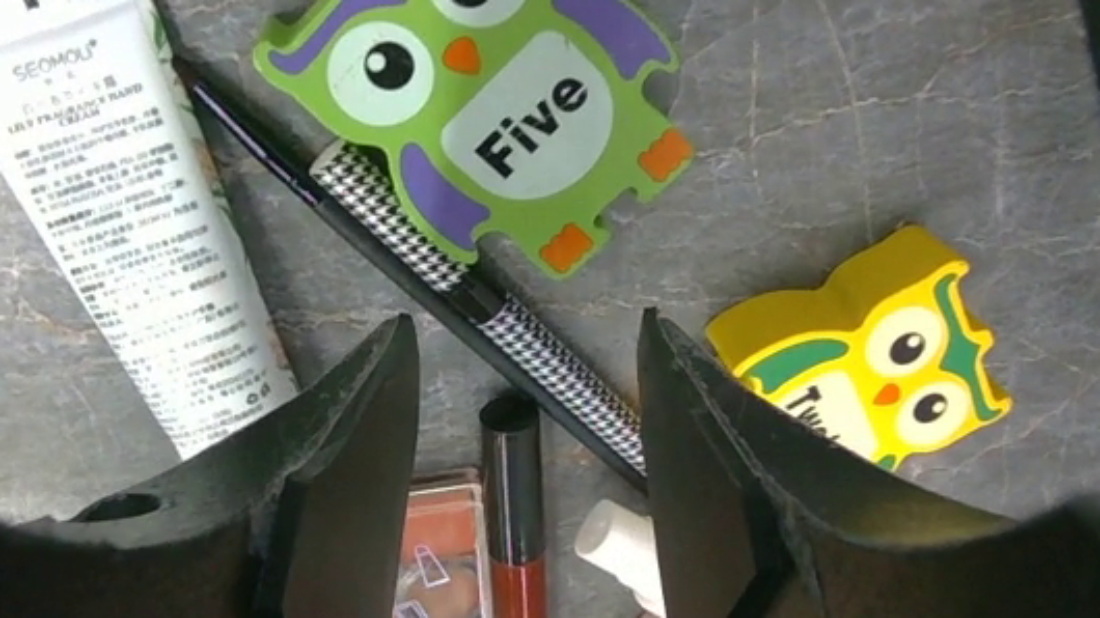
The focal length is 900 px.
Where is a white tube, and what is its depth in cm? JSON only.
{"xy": [48, 54], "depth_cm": 15.0}
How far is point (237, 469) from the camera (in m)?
0.08
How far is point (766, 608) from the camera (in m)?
0.07
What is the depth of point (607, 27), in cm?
15.1
